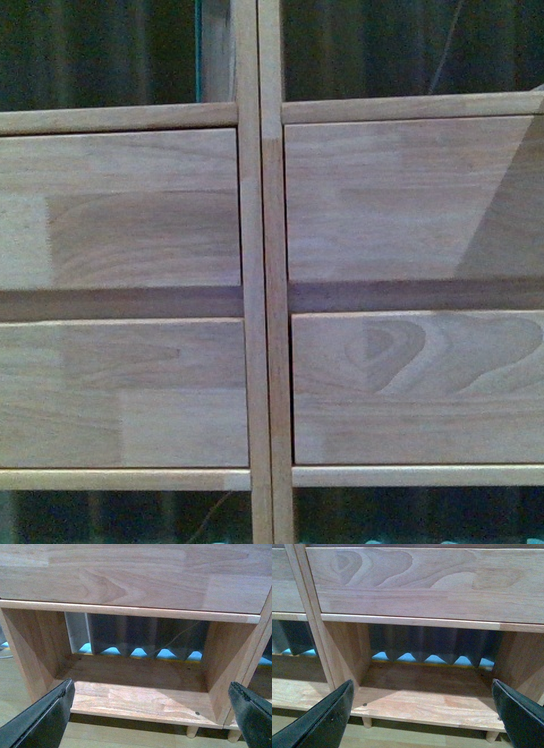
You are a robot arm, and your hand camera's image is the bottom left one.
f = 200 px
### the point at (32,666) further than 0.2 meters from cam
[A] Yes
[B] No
A

